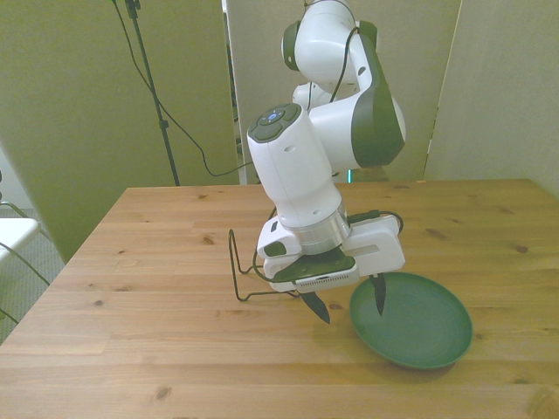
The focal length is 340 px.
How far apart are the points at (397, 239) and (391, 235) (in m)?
0.020
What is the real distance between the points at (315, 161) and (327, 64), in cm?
25.9
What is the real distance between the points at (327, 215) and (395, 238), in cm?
10.0
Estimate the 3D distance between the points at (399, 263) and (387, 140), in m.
0.165
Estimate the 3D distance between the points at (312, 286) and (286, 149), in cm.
23.9
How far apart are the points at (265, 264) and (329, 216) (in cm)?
12.9
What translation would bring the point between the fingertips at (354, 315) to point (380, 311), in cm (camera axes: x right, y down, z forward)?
3.4, -1.6, -2.9
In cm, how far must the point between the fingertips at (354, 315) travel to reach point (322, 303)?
5.7
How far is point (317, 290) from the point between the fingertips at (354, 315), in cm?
7.8
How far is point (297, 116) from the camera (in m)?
0.376
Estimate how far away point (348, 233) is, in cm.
44.9
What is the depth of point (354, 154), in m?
0.435
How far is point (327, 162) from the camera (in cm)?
40.8
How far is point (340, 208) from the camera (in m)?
0.431
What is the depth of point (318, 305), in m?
0.542
